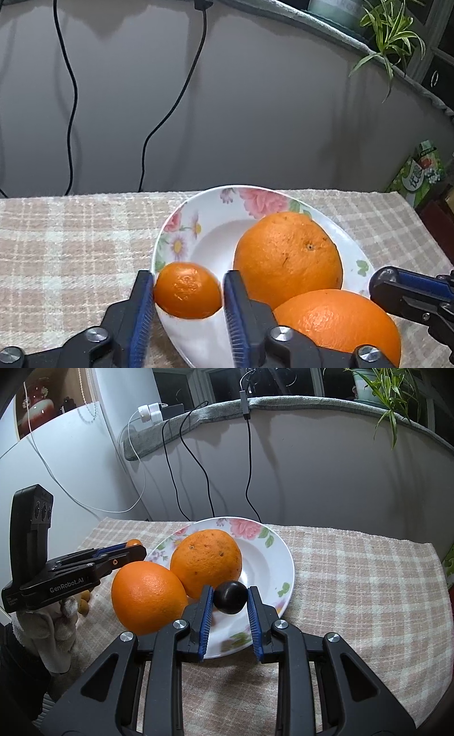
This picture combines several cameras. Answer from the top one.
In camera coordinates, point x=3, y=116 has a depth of 29 cm.
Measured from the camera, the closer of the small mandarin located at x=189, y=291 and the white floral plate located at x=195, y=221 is the small mandarin.
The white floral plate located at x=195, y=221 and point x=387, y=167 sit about 73 cm from each other.
